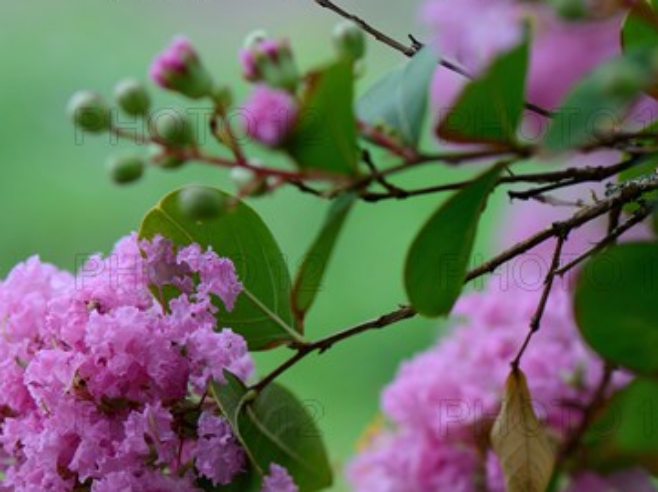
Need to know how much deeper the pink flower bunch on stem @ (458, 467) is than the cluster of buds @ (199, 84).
19.8 centimetres.
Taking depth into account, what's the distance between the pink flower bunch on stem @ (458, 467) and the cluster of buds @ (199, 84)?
23.9 centimetres.
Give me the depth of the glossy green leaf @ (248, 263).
56.6 centimetres.
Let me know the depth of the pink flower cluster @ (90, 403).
54.5 centimetres.
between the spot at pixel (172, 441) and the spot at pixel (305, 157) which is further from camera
The spot at pixel (172, 441).
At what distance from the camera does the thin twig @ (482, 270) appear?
52.0 centimetres.
